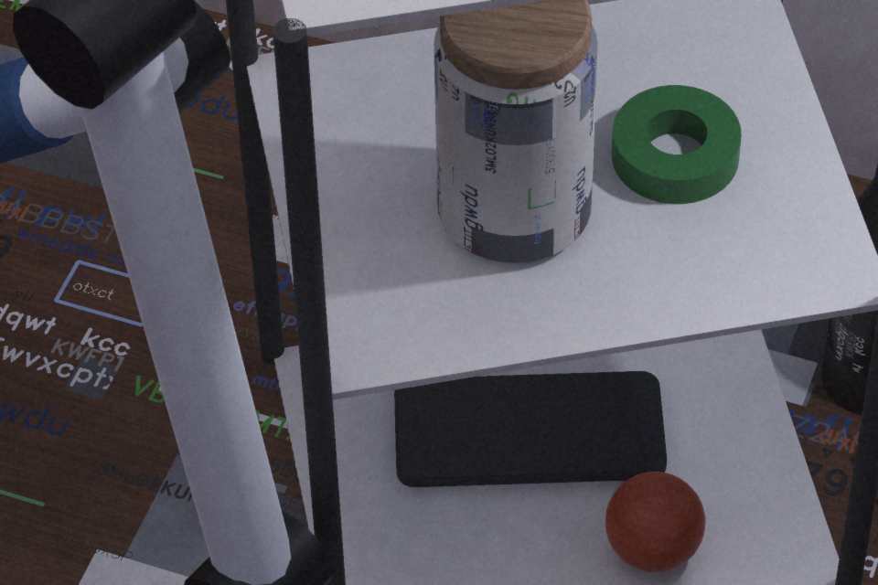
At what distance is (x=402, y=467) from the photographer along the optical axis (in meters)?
1.758

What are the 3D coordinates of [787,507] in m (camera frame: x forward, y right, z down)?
(1.746, 0.205, 0.126)

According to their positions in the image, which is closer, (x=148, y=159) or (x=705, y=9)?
(x=148, y=159)

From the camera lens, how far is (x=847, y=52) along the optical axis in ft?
6.702

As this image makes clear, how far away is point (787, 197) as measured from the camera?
5.101 ft

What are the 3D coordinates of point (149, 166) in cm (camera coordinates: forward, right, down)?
(129.0, -12.6, -5.5)

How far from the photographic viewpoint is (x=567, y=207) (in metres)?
1.503

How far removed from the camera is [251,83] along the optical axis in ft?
5.289

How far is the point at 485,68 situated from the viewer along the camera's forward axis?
4.658 ft

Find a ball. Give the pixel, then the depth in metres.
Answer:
(655, 522), 1.677 metres

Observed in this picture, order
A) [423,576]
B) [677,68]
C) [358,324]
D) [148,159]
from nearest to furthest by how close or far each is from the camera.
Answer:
[148,159] → [358,324] → [677,68] → [423,576]

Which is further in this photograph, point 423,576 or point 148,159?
point 423,576

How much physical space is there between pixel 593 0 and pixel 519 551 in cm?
51.3

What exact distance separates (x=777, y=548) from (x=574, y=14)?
1.394 feet

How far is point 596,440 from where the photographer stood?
69.62 inches

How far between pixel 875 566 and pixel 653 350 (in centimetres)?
19.8

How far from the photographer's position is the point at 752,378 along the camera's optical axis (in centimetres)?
180.6

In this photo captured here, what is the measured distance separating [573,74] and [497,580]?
391 mm
